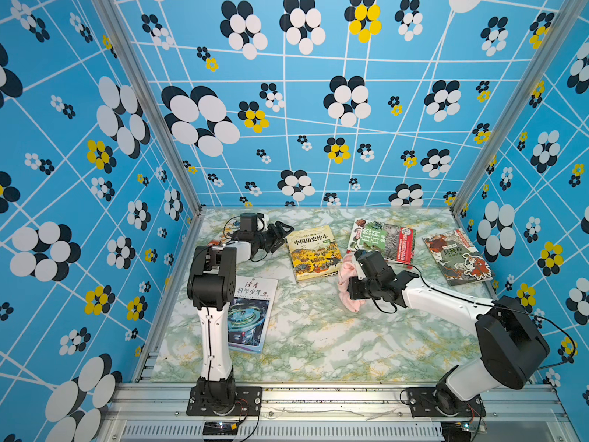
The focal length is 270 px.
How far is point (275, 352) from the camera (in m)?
0.84
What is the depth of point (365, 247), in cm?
105.5
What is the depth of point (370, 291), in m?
0.76
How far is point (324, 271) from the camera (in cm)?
100.8
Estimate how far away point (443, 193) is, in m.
1.20
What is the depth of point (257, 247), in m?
0.89
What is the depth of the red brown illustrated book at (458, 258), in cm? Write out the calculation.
Real size ~ 22.8 cm
Edges: (442, 232), (473, 283)
Size in pixels = sqrt((473 - 442)**2 + (283 - 232)**2) = 60 px
Distance = focal length * real size / size in pixels = 270 * 22.8 / 60 = 102.6 cm
